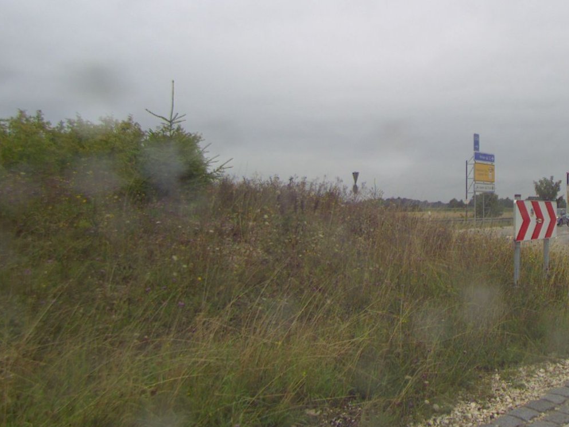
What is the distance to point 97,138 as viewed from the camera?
1177 centimetres

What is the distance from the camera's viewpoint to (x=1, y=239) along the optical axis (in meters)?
6.22

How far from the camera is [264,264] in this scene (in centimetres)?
630

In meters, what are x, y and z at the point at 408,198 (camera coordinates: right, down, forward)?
(2.78, -0.31, 12.40)

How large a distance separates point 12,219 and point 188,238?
1.87 metres

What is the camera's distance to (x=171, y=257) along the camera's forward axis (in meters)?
5.76

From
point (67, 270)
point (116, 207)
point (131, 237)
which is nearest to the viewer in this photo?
point (67, 270)

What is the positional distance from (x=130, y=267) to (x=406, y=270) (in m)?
3.04

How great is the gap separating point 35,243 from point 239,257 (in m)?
2.08

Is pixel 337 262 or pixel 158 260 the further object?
pixel 337 262

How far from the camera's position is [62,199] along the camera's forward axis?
292 inches

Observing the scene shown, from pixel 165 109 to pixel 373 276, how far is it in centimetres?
384

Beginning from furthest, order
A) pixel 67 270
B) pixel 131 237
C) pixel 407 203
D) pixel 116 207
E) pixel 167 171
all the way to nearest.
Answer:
pixel 407 203 → pixel 167 171 → pixel 116 207 → pixel 131 237 → pixel 67 270

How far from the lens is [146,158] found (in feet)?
26.9

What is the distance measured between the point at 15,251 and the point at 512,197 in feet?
18.2

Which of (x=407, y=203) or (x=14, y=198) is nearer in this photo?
(x=14, y=198)

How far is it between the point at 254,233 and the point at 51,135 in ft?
20.5

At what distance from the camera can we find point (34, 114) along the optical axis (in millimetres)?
12225

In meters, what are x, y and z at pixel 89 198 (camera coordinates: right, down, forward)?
(-2.41, -0.19, 7.62)

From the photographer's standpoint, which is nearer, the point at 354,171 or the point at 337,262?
the point at 337,262

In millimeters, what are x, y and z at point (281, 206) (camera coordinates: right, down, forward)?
(-28, -109, 9118)

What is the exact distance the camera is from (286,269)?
6243 millimetres

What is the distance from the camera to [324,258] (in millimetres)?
6029
